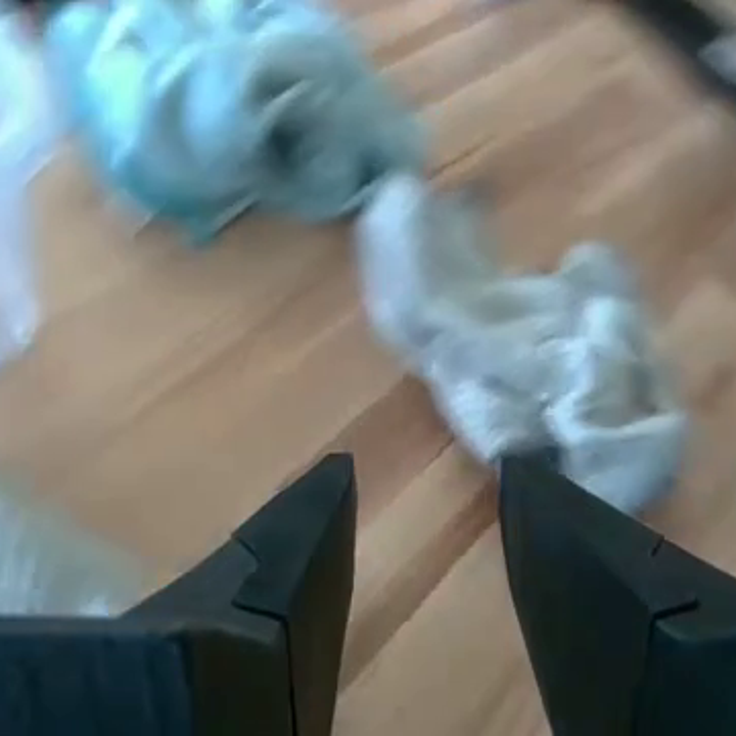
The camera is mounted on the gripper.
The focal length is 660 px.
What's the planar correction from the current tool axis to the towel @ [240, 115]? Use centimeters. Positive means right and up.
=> -7.7, 6.4
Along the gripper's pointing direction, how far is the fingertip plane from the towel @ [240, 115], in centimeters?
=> 25.0
